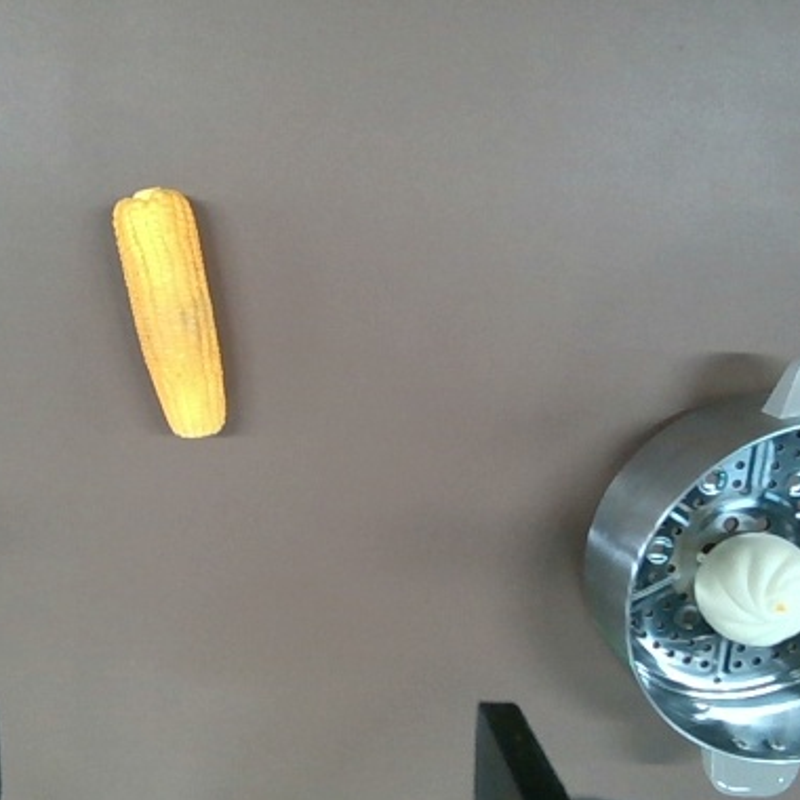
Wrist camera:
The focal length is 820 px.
### vertical gripper-frame offset to the corn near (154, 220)?
up 142 millimetres

### Do I correct left or right to get aligned with the corn?
left

### How far forward must the end effector still travel before its fingertips draw even with the corn?
334 millimetres

